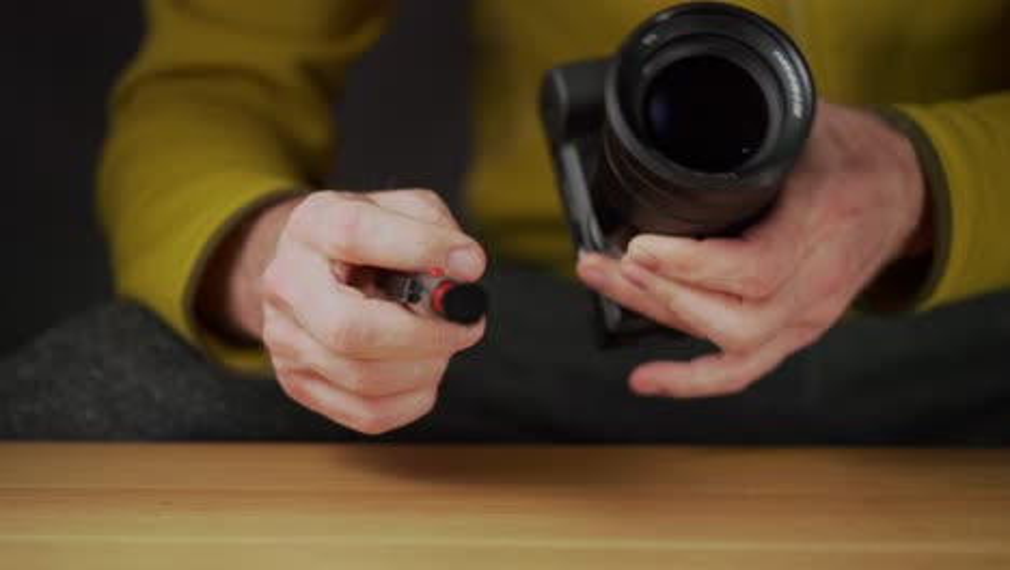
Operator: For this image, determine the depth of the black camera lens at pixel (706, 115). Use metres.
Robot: 0.865 m.
